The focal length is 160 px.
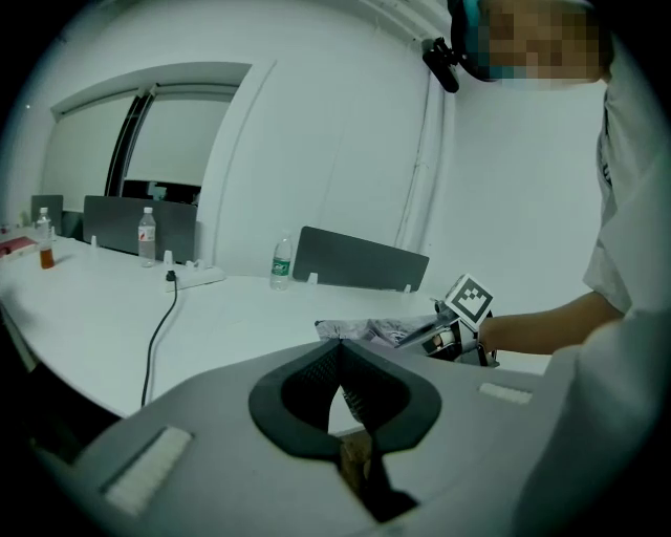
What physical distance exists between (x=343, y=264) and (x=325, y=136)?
2.112 ft

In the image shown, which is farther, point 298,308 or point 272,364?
point 298,308

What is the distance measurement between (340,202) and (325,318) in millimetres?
572

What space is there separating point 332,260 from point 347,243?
0.102m

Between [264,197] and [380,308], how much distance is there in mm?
704

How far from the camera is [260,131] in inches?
21.53

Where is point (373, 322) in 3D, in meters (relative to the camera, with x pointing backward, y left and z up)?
(-0.515, -0.121, -0.201)

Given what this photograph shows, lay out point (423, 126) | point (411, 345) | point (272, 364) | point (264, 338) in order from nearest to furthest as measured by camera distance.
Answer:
point (272, 364)
point (411, 345)
point (264, 338)
point (423, 126)

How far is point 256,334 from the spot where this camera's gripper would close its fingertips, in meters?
0.311

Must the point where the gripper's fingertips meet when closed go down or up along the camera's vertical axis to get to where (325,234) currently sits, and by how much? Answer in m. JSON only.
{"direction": "up", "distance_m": 0.181}

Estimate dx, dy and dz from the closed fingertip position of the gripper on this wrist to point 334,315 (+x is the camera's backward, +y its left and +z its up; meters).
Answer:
(-0.397, 0.019, -0.116)

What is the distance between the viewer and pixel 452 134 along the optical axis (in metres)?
0.832

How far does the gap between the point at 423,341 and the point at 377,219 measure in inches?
30.24

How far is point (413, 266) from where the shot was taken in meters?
0.898

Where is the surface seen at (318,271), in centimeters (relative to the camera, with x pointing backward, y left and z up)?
(-70.7, 9.1, -3.2)

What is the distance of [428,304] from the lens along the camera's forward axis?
81.5 cm

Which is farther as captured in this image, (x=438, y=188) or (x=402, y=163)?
(x=438, y=188)

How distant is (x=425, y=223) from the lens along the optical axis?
996 millimetres

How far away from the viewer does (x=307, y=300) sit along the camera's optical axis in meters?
0.562

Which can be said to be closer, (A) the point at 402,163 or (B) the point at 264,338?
(B) the point at 264,338

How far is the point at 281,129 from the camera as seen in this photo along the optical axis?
1.889 ft

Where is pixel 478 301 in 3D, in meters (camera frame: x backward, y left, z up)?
(-0.188, -0.211, -0.057)

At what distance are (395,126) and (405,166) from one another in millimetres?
261

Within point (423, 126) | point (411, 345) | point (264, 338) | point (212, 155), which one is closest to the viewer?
point (411, 345)

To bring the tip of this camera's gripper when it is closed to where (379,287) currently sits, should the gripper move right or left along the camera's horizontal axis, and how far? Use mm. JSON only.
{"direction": "right", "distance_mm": 218}

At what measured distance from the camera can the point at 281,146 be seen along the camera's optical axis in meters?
0.602

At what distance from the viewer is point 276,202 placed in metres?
0.670
